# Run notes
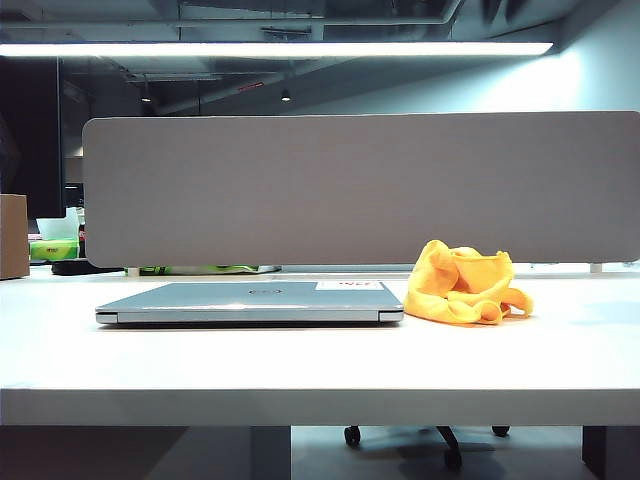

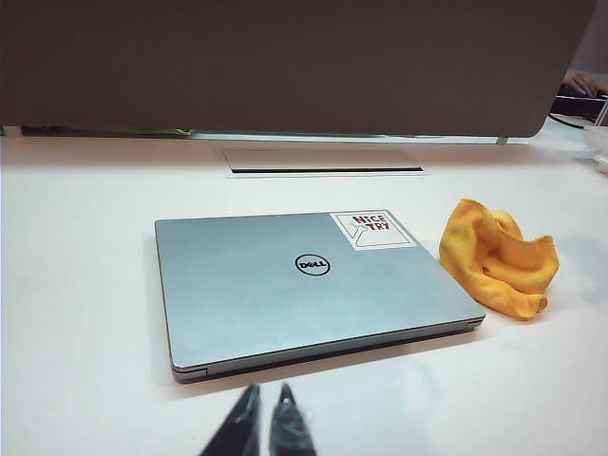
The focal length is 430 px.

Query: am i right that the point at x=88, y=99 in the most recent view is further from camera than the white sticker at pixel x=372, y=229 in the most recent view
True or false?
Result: True.
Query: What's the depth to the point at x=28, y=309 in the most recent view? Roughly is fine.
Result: About 394mm.
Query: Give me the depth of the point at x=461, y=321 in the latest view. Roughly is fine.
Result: About 449mm.
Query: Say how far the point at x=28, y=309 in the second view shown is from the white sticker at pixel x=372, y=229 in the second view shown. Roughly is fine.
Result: About 390mm.
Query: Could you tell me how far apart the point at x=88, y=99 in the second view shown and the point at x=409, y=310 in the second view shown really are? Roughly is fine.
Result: About 579mm.
